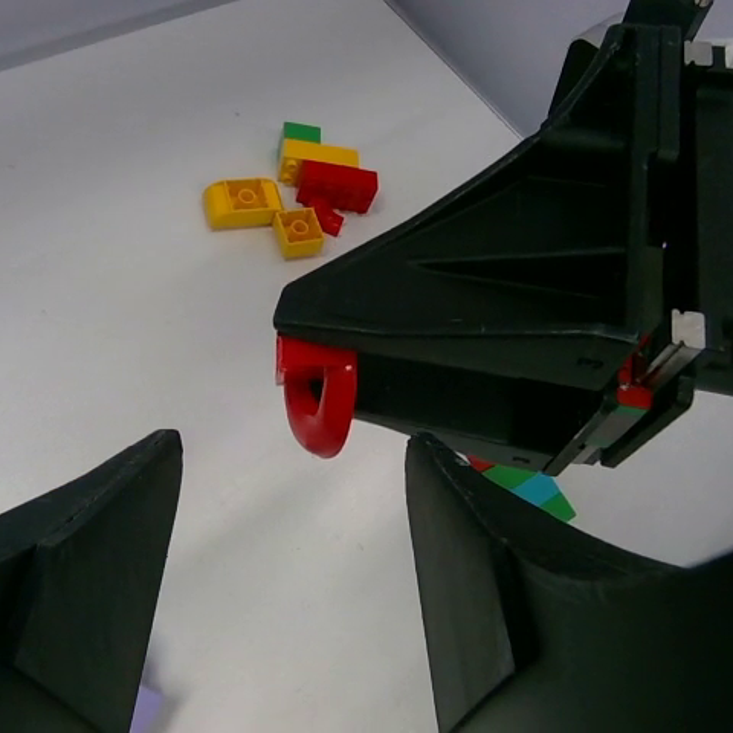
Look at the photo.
The green brick at (x=564, y=504) appears at a camera distance of 16.0 inches.
The yellow square brick at (x=298, y=232) sits 18.1 inches from the camera.
A grasp on the yellow square brick at (x=298, y=232) requires a jaw opening of about 1.5 inches.
